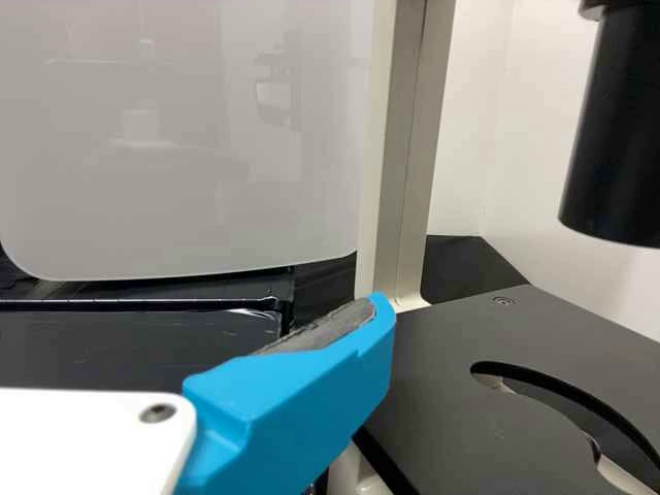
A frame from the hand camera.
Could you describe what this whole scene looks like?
It looks like a close view of lab-style equipment, with a flat black platform that has a curved cutout and a black cylinder hanging above it. A bright blue piece with a dark grey pad reaches in from the bottom, next to a white plate. Behind them are a pale upright post, a large greyish translucent panel and white walls.
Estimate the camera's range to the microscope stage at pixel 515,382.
About 8.7 inches
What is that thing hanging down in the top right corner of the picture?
It is a black cylinder that looks like part of a microscope or similar optical instrument.
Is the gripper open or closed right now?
Can't tell; only one finger is clearly visible.
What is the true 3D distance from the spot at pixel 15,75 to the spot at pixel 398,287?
About 10.5 inches
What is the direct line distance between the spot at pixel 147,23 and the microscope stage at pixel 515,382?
About 11.3 inches
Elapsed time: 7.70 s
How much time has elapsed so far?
The elapsed time is 7.70 s.
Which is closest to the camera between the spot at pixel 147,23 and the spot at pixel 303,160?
The spot at pixel 147,23
